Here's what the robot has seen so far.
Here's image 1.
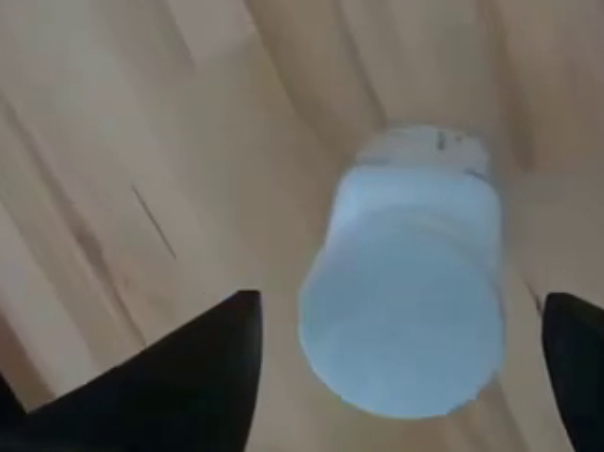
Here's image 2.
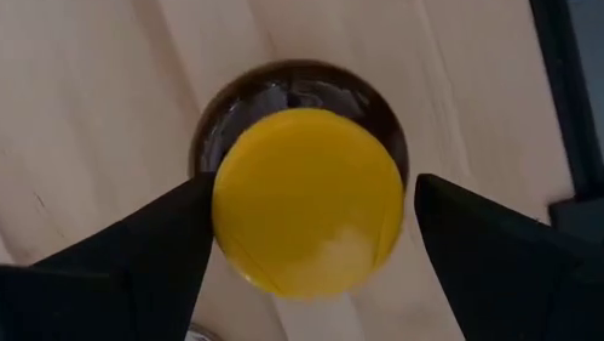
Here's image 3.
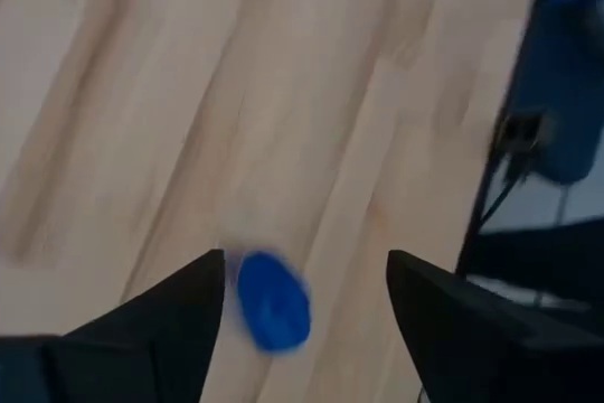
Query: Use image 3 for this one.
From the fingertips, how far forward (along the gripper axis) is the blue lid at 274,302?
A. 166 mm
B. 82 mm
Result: B
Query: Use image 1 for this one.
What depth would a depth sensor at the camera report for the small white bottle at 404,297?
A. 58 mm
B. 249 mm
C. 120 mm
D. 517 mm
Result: C
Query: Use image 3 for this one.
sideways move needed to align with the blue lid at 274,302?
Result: Left by 11 mm
